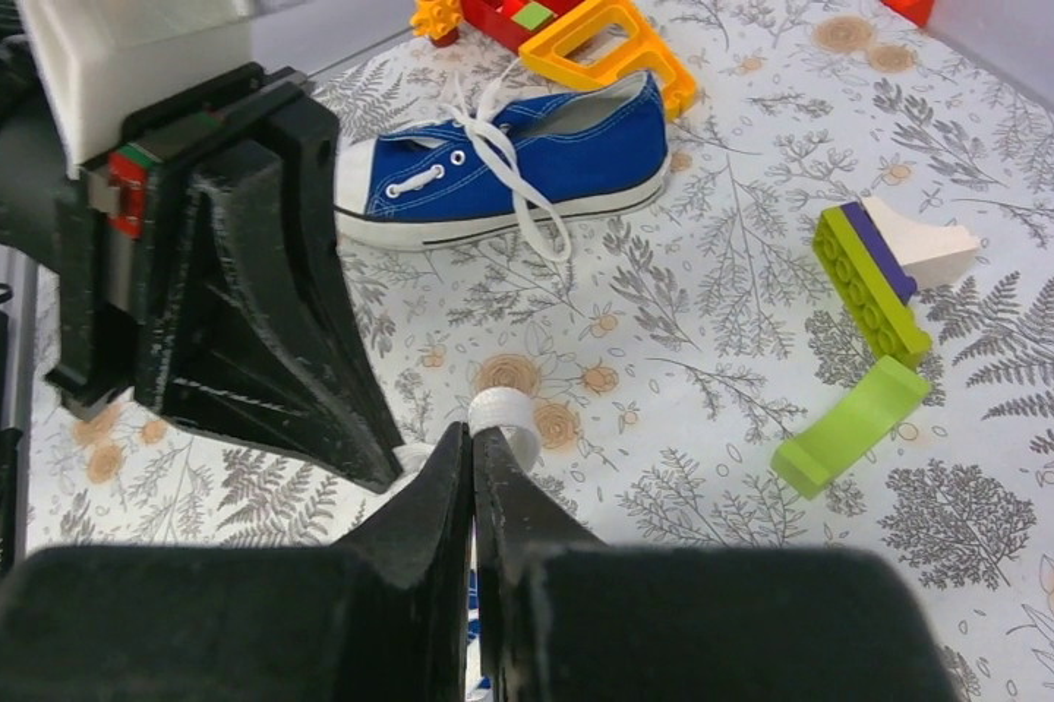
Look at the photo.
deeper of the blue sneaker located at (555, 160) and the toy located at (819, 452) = blue sneaker
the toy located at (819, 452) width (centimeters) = 2.4
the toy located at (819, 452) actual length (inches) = 3.1
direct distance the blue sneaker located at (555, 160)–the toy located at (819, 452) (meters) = 0.231
